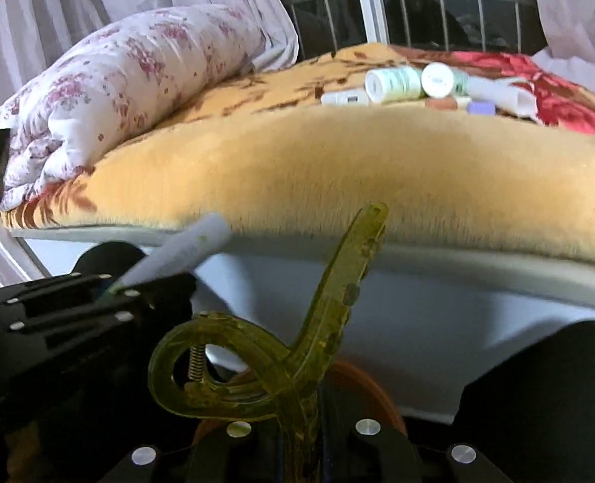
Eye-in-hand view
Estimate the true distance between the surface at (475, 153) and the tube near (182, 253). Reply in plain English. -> The actual distance between the surface at (475, 153) and the tube near (182, 253) is close to 19 cm.
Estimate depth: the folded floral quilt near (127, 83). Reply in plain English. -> The camera depth at the folded floral quilt near (127, 83) is 39 cm.
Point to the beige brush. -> I don't see a beige brush.
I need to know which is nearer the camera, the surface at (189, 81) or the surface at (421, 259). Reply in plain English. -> The surface at (189, 81) and the surface at (421, 259) differ in depth, and the closer of them is the surface at (421, 259).
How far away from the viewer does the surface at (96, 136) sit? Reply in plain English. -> The range from the camera to the surface at (96, 136) is 35 cm.
